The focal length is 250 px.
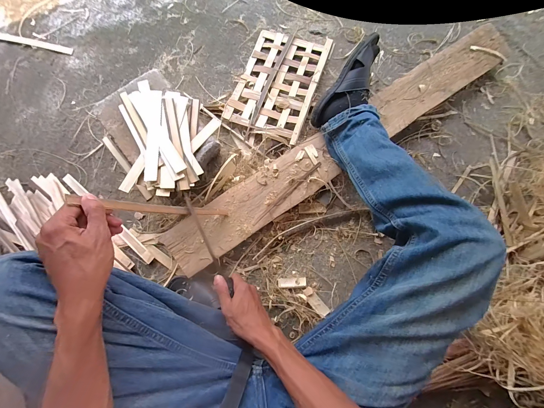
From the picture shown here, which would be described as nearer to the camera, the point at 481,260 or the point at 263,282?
the point at 481,260

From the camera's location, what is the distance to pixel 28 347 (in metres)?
0.272

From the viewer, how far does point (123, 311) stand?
0.333m

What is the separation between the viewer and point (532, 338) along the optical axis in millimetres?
515

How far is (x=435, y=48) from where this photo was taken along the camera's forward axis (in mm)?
758

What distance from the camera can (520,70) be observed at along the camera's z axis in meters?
0.734

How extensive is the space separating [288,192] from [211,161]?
238 mm

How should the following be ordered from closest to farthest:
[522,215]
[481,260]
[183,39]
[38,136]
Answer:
[481,260] → [522,215] → [38,136] → [183,39]

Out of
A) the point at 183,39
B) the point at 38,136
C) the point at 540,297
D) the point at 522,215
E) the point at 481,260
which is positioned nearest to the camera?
the point at 481,260

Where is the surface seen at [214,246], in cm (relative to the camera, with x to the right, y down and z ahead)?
(-13.8, 10.2, 59.5)

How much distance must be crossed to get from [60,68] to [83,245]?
30.80 inches

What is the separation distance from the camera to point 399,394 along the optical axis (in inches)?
13.41

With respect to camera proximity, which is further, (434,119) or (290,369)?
(434,119)

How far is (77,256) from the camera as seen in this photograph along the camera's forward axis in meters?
0.276

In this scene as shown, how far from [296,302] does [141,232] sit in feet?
1.442

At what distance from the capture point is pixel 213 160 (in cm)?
69.1

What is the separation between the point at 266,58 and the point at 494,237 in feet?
2.341

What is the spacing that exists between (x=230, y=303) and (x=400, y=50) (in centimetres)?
87.5

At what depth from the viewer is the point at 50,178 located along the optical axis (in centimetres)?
66.8

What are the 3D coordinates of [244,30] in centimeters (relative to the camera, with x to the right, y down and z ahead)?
(-8.9, -55.4, 78.6)

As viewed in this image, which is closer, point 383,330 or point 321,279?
point 383,330

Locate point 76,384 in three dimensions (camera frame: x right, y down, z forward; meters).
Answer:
(-0.202, 0.186, 0.255)

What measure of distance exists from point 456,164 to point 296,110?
1.543 feet
